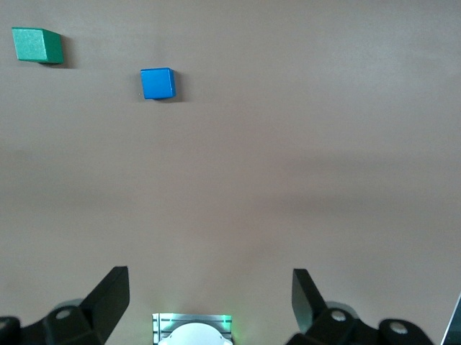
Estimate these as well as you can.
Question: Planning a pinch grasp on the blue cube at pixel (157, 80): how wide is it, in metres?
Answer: 0.054 metres

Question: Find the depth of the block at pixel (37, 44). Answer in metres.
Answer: 0.454 metres

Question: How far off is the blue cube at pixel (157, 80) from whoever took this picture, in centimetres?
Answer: 48.0 centimetres

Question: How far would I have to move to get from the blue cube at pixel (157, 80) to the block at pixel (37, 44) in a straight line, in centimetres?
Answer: 19.9 centimetres

